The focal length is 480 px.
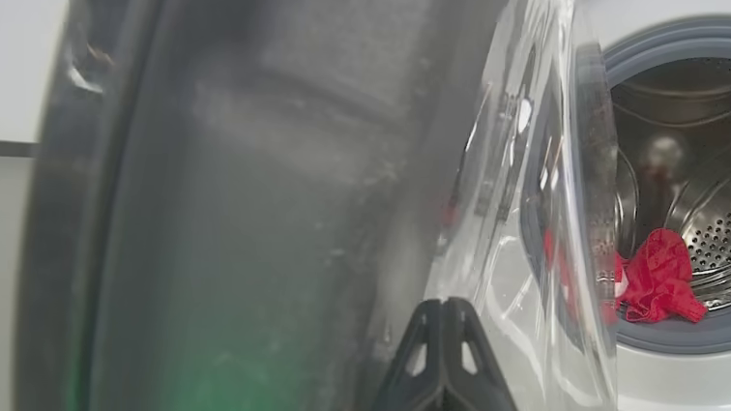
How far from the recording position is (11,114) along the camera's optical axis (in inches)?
51.11

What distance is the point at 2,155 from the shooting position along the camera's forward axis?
1.383 meters

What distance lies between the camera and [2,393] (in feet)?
2.248

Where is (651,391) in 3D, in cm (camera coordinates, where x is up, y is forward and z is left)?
(-21.8, 49.8, -33.1)

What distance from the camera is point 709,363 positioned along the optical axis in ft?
1.511

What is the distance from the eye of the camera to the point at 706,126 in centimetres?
62.5

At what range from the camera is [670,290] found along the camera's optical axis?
1.714ft

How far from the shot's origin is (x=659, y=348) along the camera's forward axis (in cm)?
48.3

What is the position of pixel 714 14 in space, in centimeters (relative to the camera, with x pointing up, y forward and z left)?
(16.8, 38.0, -30.2)

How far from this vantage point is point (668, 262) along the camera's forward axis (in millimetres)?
545

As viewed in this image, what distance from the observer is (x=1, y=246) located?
1007 mm
